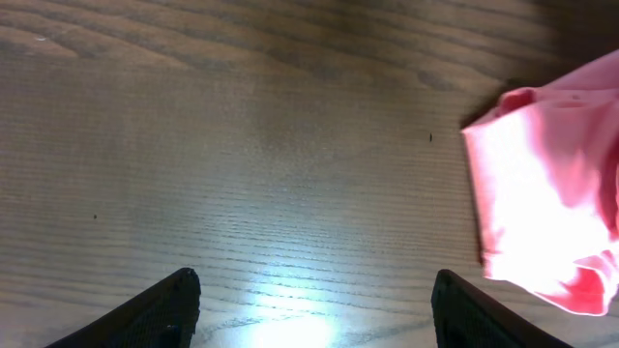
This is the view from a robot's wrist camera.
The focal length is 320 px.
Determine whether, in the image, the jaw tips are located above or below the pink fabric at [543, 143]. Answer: Below.
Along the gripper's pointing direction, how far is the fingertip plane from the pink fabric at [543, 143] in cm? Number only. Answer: 14.4
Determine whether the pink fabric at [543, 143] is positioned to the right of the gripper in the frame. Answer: Yes.
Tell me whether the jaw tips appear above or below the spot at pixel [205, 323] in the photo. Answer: Above.
